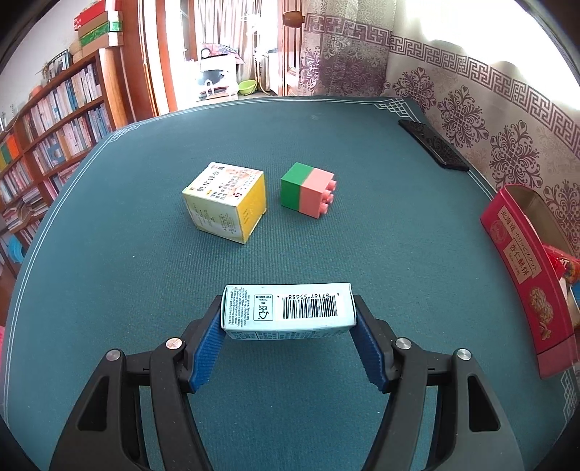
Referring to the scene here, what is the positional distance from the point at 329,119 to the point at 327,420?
41.5 centimetres

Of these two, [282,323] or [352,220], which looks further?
[352,220]

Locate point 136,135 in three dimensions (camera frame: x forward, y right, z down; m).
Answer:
(0.337, -0.305, -0.218)

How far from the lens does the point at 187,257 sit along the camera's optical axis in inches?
6.79

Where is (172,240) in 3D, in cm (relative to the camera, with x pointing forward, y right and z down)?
(18.3, -10.4, -0.2)

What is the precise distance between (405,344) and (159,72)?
1.568 metres

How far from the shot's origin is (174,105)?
1716 millimetres

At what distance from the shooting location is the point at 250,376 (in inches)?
4.70

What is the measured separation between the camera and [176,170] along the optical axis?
0.250 m

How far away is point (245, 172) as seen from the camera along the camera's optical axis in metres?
0.168

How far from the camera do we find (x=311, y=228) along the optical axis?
19.3 centimetres

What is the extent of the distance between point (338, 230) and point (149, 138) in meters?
0.370

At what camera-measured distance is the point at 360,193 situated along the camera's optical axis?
0.736 ft

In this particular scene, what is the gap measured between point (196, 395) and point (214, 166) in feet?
0.576

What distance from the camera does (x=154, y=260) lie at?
0.169m

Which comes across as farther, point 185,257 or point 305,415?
point 185,257

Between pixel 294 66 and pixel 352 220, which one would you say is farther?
pixel 294 66

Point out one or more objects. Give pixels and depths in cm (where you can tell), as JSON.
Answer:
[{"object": "pale blue barcode box", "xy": [288, 312], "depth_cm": 10.0}, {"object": "black phone", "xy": [433, 149], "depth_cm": 29.6}, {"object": "red tin", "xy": [522, 261]}, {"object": "yellow-and-white medicine box", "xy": [227, 201], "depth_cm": 14.7}, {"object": "green-and-pink brick", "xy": [307, 189], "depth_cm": 18.0}]
